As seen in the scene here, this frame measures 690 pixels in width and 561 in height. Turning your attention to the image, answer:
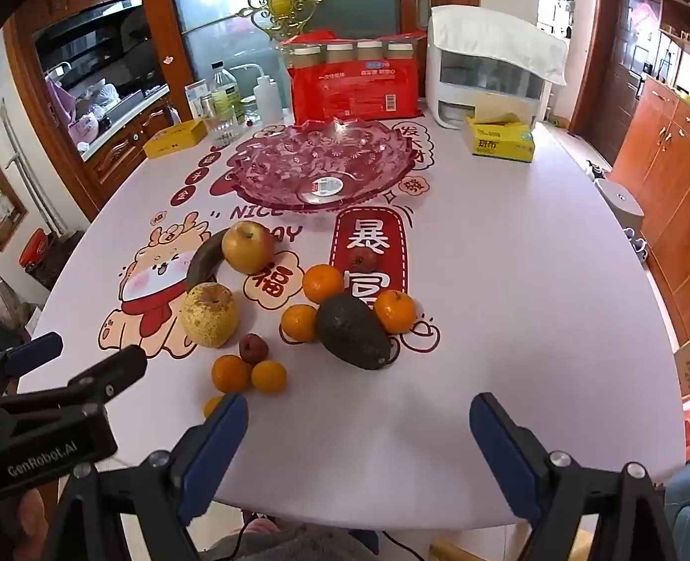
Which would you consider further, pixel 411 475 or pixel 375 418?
pixel 375 418

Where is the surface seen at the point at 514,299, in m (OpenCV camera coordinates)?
(0.203, 0.019, 0.324)

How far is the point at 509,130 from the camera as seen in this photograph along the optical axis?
0.482 m

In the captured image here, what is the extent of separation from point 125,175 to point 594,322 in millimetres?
1976

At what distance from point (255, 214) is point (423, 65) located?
1.865 feet

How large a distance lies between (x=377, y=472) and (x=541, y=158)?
2.186ft

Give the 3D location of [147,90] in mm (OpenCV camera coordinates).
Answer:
(-1368, -1359, 1471)

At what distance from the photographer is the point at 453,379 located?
0.276m

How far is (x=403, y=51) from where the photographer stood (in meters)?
0.516

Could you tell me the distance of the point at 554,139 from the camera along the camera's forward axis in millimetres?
590

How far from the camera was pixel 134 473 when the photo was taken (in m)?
0.060

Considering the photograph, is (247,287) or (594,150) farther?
(594,150)

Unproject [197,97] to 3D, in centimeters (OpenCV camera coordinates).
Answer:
(-43.4, -54.7, 70.1)

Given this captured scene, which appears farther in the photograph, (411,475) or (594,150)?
(594,150)

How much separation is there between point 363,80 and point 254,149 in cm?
29.3

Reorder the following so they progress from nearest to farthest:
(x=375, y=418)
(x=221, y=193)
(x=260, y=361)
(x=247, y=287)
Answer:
(x=375, y=418) → (x=260, y=361) → (x=247, y=287) → (x=221, y=193)

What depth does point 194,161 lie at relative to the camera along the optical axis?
61.9 centimetres

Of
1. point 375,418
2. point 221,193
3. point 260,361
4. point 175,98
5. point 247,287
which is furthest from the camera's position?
point 175,98

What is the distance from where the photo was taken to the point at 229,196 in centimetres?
49.9

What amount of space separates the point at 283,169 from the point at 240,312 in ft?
0.898

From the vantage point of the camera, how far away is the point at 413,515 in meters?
0.200

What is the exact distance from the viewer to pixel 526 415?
24.1 cm

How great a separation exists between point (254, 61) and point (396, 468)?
952 mm
